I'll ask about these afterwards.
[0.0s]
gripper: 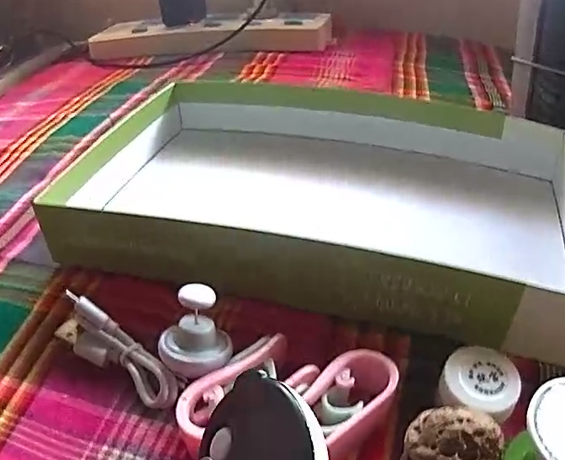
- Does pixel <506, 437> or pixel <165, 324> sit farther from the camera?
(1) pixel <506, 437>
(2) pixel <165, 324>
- 2
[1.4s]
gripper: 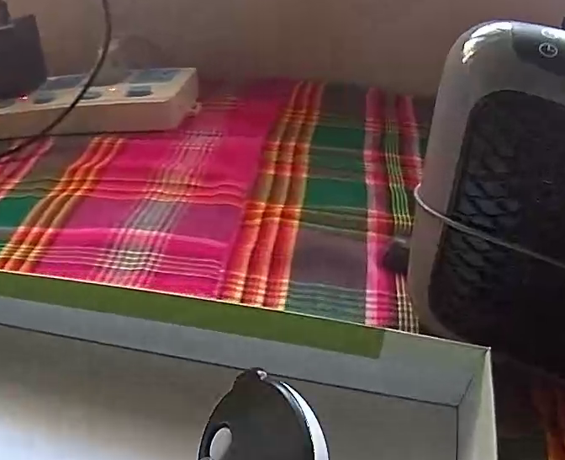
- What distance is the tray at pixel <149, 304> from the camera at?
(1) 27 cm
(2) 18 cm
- 2
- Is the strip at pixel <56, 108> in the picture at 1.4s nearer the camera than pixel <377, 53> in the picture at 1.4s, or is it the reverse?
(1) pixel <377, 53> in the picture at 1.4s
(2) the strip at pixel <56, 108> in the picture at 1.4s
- 2
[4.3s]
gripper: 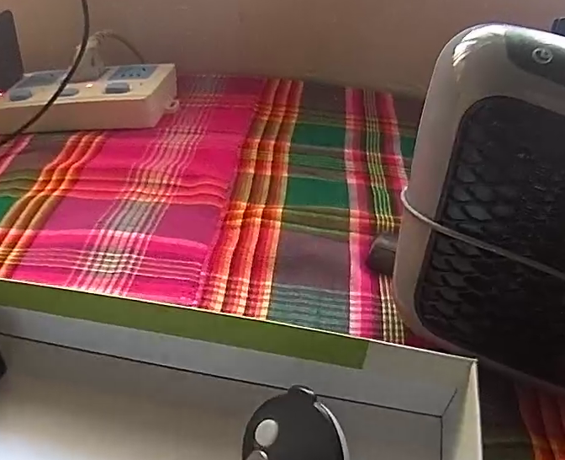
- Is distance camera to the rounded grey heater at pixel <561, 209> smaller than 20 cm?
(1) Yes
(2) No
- 1
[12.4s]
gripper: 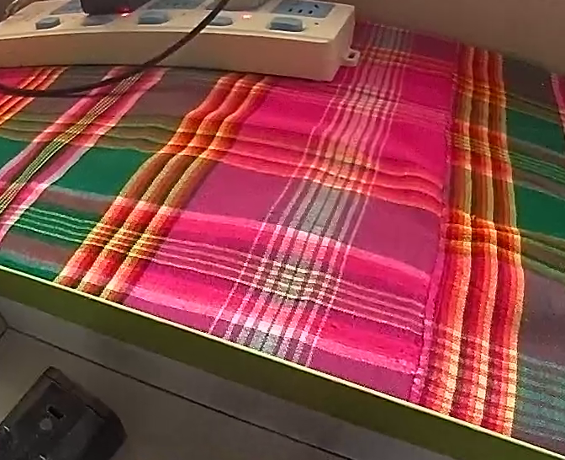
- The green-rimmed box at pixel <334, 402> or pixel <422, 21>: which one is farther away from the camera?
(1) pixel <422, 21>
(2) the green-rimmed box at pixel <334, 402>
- 1
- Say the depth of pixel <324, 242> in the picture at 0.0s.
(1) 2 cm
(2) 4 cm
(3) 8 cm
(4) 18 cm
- 4
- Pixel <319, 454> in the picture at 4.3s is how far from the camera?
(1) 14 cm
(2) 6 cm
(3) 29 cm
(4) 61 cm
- 1
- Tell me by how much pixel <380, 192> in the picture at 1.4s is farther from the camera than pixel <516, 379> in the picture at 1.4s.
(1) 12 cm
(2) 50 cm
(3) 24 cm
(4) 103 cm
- 1
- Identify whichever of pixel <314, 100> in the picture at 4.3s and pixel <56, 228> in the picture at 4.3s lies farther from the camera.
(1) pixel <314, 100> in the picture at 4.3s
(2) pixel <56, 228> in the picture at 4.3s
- 1
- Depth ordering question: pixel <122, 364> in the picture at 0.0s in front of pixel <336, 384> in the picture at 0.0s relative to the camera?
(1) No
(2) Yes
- 1
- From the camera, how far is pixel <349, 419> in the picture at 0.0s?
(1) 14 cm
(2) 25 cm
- 1
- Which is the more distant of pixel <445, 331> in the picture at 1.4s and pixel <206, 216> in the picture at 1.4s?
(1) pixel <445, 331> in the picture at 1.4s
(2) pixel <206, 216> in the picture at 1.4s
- 2
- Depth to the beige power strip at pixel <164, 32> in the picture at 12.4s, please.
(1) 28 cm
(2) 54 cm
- 1
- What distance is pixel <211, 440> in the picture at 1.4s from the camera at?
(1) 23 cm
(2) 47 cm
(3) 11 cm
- 3
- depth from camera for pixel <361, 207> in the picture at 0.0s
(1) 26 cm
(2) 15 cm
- 1
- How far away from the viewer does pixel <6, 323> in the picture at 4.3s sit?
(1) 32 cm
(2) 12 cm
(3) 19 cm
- 3
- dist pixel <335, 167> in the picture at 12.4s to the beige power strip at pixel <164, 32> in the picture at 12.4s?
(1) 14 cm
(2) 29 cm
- 1
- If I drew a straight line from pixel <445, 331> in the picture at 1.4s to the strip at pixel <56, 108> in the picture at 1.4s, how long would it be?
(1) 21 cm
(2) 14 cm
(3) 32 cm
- 3
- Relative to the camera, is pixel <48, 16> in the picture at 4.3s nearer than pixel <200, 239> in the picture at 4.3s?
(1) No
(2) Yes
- 1
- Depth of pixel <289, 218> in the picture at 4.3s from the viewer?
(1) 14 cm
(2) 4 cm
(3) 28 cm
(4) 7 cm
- 3
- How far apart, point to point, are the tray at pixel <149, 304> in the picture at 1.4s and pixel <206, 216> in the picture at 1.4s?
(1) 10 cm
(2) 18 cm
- 1
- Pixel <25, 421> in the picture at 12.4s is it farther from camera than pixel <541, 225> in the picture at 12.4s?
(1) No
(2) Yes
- 1
